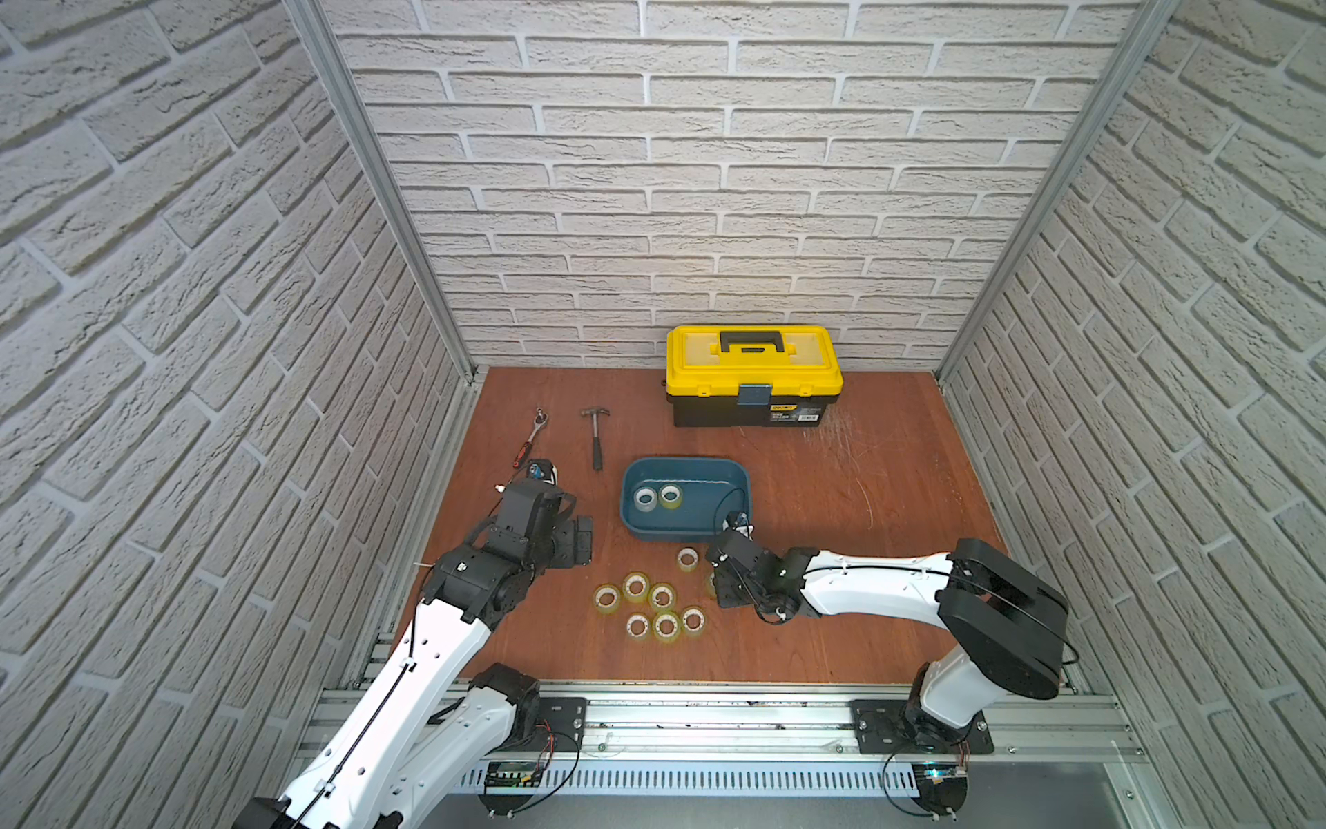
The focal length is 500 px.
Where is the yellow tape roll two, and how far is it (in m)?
(606, 598), 0.874 m
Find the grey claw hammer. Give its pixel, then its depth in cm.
(595, 413), 114.0 cm
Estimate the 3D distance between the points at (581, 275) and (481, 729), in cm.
82.6
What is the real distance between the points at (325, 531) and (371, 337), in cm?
33.9
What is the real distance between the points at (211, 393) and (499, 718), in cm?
51.0
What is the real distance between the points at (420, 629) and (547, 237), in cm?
77.6
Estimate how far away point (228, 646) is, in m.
0.613
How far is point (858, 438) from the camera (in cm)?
110.9
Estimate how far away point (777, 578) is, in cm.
64.6
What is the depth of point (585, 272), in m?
1.064
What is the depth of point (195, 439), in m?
0.560
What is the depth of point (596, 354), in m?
1.230
